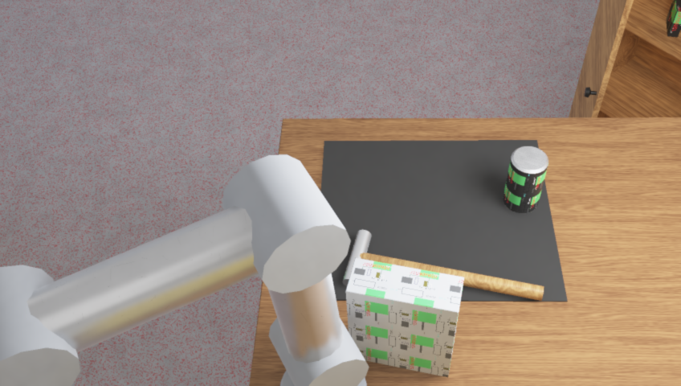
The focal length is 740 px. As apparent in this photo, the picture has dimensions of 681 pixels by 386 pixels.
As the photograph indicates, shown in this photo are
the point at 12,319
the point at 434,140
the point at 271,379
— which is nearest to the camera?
the point at 12,319

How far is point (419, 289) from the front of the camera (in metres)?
1.07

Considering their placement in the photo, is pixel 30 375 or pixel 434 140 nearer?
pixel 30 375

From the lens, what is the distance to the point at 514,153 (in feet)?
4.38

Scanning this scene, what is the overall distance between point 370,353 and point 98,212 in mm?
1619

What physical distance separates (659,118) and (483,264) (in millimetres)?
544

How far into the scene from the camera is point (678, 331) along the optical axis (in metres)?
1.23

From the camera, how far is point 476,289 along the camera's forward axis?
1.30 meters

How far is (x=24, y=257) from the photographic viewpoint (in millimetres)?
2436

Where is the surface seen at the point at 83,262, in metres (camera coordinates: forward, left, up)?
(2.414, 0.836, -0.226)

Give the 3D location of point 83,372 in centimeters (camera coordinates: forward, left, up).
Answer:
(216.0, 74.6, -52.2)

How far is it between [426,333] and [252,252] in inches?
16.59

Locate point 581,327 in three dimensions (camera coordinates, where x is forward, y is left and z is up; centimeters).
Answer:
(124.6, -40.5, -22.6)

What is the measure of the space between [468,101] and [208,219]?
2.15 metres

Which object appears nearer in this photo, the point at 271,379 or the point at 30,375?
the point at 30,375

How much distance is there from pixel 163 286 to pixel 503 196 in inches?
32.76

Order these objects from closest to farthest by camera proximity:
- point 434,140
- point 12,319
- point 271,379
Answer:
point 12,319 → point 271,379 → point 434,140

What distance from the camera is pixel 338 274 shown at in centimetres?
133.0

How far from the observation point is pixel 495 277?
4.215 feet

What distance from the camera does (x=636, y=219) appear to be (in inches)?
54.52

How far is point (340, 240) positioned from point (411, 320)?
13.50 inches

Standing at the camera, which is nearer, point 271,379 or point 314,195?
point 314,195

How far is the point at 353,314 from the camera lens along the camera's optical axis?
1.12 m
